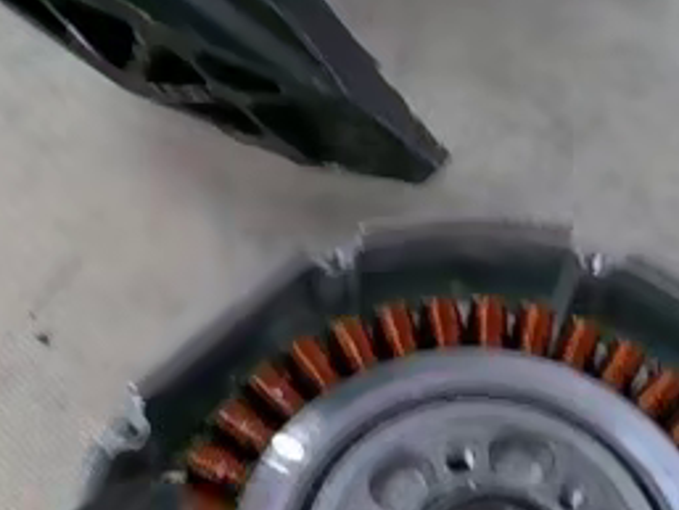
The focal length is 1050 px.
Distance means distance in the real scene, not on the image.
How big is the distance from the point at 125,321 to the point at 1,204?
0.089 feet

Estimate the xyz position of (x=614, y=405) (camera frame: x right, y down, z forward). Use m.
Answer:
(0.031, 0.017, 0.117)

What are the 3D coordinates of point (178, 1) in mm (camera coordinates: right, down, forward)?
(-17, -27, 116)

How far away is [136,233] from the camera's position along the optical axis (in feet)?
0.507

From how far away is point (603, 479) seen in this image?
4.41 inches

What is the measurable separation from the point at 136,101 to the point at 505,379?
7.9cm

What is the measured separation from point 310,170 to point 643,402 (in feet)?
0.216

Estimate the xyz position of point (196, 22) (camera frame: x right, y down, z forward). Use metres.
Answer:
(-0.015, -0.025, 0.115)

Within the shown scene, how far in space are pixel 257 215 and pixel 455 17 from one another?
5.5 cm

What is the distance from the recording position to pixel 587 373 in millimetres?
121

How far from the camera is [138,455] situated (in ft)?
0.388

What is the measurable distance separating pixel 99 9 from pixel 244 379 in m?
0.045

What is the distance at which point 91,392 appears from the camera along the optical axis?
0.141 m

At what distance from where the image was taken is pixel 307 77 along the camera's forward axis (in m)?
0.115

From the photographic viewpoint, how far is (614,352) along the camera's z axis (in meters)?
0.121

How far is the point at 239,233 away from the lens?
0.155 meters

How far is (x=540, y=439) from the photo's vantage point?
0.115 meters
